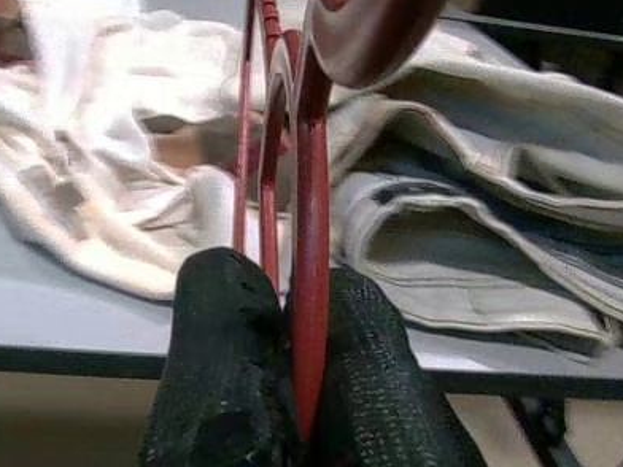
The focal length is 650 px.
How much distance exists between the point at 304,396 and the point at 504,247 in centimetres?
27.6

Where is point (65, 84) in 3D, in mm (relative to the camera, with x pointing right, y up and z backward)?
(-170, 102, -426)

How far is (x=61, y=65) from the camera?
44.8 centimetres

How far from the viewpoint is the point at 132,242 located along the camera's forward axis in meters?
0.299

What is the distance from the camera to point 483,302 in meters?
0.317

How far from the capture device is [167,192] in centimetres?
33.3

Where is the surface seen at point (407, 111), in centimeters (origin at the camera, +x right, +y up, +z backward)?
(4.8, 6.2, -34.0)

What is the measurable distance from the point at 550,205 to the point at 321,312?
0.934ft

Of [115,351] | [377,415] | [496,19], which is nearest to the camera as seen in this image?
[377,415]

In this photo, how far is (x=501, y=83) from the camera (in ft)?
1.239

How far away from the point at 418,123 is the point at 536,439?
0.395 metres

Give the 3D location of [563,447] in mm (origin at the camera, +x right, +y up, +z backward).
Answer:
(222, -191, -603)

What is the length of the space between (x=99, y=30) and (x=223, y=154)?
237 millimetres

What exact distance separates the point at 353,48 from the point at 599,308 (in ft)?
0.977

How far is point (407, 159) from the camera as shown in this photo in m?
0.347

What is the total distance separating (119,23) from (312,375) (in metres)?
0.560

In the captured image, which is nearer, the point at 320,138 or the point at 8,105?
the point at 320,138

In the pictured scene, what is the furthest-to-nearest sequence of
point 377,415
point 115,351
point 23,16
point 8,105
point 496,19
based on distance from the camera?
point 496,19 → point 23,16 → point 8,105 → point 115,351 → point 377,415

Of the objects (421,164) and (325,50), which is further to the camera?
(421,164)

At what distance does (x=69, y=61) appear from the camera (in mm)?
457

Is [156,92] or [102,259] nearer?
[102,259]

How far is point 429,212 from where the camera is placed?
0.321m

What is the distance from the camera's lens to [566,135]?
1.279ft
